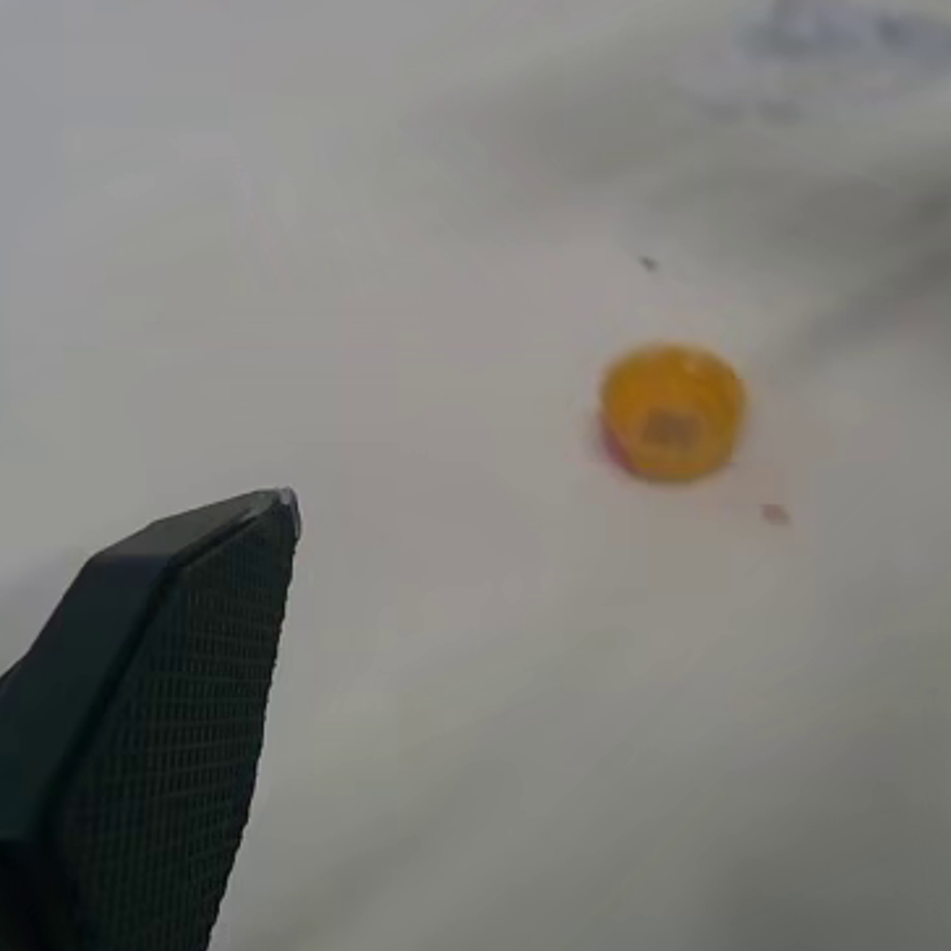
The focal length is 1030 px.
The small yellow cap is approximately 0.03 m in width.
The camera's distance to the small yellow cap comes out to 0.21 m.
